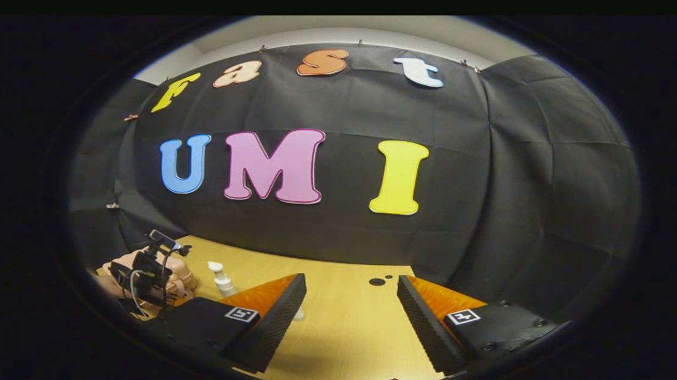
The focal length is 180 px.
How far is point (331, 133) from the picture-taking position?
0.56 meters

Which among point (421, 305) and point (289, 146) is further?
point (289, 146)

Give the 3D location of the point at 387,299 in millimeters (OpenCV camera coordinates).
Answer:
(141, 362, 431)

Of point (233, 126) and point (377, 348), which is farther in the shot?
point (233, 126)

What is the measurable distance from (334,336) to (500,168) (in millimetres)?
835

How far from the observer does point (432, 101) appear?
0.51 metres

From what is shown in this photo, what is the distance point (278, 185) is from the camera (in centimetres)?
59.8

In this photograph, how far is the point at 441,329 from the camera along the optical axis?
4.8 centimetres

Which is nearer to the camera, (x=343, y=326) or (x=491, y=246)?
(x=343, y=326)

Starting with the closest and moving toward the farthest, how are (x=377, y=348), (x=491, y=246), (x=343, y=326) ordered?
(x=377, y=348)
(x=343, y=326)
(x=491, y=246)

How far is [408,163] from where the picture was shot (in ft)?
1.83

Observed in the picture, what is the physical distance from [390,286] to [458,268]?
0.37 meters

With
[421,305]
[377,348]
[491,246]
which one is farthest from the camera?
[491,246]

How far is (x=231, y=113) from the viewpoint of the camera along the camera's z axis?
562 millimetres

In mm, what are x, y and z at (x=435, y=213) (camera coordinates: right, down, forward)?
(341, 87, 578)

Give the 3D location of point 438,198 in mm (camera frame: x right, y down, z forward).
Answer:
(346, 22, 567)

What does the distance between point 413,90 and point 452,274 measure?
878 millimetres

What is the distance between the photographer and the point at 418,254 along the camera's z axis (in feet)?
2.01

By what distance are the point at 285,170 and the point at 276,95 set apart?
1.104 feet

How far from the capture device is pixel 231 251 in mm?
685

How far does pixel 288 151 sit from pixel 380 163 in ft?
0.99

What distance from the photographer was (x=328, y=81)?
53.5cm

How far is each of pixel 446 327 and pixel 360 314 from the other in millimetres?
430
